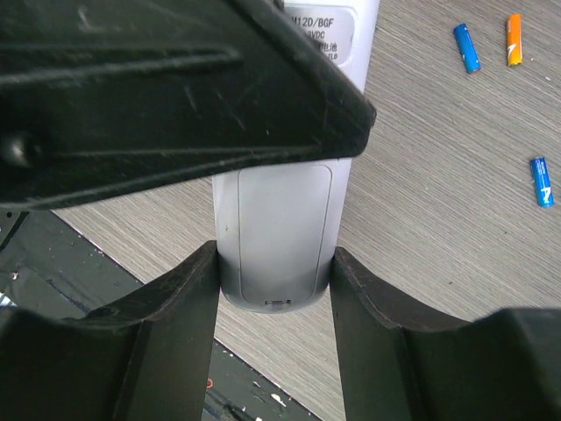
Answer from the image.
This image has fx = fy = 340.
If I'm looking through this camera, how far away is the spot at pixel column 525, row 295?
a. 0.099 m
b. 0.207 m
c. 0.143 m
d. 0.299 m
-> d. 0.299 m
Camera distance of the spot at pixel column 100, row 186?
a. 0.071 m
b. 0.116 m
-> a. 0.071 m
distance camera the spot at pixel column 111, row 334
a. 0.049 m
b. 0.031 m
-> a. 0.049 m
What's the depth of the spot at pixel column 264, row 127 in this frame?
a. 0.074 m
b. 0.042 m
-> a. 0.074 m
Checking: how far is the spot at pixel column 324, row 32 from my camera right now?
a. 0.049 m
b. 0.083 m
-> b. 0.083 m
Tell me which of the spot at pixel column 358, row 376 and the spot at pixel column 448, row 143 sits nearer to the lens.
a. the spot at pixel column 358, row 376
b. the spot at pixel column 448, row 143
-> a. the spot at pixel column 358, row 376
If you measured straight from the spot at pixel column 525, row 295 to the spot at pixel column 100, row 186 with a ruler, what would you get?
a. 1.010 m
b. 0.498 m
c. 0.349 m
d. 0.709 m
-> c. 0.349 m
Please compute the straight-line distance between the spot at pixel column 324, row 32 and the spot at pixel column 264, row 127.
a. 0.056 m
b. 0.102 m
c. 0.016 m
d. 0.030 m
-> d. 0.030 m
